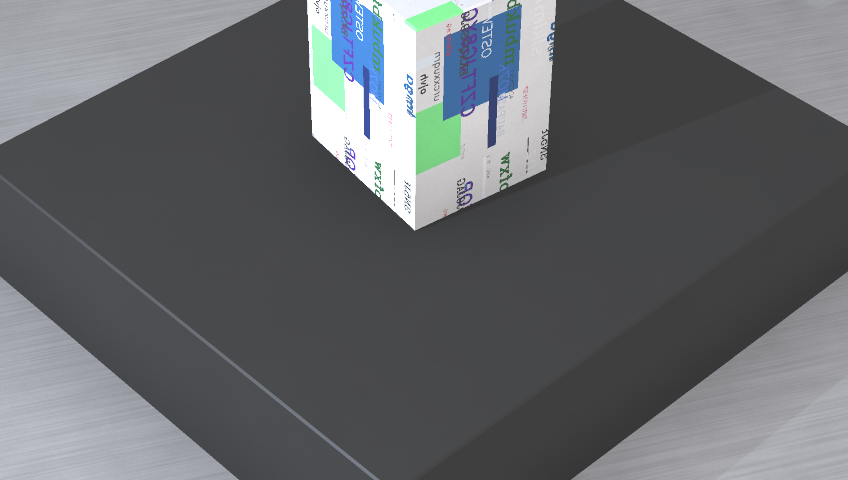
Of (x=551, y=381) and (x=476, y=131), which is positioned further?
(x=476, y=131)

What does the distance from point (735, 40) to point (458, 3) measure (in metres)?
0.27

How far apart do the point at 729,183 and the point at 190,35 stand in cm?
28.8

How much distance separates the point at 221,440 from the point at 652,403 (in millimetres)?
157

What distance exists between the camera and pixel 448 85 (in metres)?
0.69

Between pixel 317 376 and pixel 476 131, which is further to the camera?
pixel 476 131

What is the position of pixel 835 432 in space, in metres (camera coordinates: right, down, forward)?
(0.151, 0.070, 0.736)

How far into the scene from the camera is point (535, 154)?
74.3 centimetres

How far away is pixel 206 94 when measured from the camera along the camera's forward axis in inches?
30.98

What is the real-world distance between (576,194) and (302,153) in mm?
105

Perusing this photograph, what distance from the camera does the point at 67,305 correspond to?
2.486 ft

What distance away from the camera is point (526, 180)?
29.48 inches

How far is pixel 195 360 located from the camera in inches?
27.39

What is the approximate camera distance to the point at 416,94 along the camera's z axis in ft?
2.25

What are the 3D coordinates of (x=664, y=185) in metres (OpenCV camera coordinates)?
(0.089, -0.020, 0.747)

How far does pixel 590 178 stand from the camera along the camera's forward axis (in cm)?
75.0

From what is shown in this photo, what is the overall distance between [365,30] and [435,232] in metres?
0.08

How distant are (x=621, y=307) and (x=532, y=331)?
0.110ft

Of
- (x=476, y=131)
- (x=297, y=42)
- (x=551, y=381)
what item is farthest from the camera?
(x=297, y=42)

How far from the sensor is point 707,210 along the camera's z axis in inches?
29.00

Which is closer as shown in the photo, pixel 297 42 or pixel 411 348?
pixel 411 348

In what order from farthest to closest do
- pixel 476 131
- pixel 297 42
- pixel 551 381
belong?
1. pixel 297 42
2. pixel 476 131
3. pixel 551 381

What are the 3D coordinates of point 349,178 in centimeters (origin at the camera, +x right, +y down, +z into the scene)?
(-2.8, -2.3, 74.9)
